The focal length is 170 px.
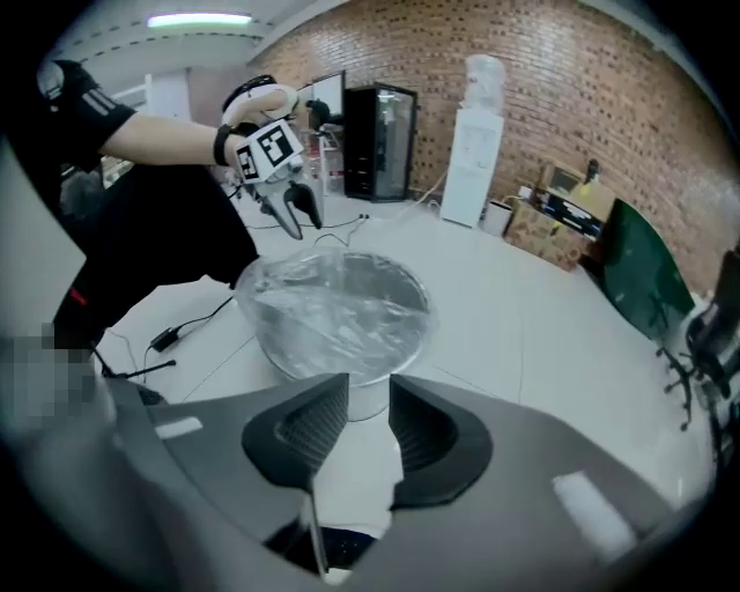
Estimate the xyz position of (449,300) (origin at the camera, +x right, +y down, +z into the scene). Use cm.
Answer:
(31.1, 4.0, 65.6)

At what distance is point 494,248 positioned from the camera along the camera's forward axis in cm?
102.5

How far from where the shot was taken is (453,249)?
37.80 inches

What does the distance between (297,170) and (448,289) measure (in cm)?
66.8

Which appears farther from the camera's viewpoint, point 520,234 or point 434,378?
point 520,234

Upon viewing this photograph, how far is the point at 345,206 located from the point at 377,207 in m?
0.290

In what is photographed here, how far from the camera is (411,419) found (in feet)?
0.273

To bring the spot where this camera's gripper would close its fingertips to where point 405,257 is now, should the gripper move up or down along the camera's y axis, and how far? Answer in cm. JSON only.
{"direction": "up", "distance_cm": 21.9}

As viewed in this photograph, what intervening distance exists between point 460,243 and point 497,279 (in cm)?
36.1

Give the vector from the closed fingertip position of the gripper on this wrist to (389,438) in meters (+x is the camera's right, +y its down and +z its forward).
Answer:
(0.049, 0.287, 0.219)

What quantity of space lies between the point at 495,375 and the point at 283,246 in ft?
3.685

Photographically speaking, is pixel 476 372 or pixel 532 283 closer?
pixel 476 372

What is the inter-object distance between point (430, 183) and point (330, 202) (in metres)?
1.021

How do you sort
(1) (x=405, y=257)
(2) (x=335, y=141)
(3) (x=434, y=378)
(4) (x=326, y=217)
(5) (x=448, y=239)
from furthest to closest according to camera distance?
(2) (x=335, y=141)
(4) (x=326, y=217)
(5) (x=448, y=239)
(1) (x=405, y=257)
(3) (x=434, y=378)

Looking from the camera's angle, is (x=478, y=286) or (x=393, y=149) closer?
(x=478, y=286)

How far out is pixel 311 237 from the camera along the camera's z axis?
3.312ft

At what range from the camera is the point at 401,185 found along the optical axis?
157.9cm

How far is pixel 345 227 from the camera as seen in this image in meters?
1.121

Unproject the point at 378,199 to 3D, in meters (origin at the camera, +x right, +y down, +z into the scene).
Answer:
(0.078, -0.866, 1.560)

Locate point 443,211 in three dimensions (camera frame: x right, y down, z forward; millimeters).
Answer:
(587, -636, 1277)

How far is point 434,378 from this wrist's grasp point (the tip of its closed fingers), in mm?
421

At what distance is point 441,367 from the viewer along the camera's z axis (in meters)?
0.458

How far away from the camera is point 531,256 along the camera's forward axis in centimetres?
100.0

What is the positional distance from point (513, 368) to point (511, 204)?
1450 mm

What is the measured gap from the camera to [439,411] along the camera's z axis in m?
0.064

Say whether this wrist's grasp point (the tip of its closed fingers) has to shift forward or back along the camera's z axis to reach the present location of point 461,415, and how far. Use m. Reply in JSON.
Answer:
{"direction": "back", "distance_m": 0.048}

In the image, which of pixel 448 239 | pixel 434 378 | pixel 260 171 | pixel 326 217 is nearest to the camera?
pixel 260 171
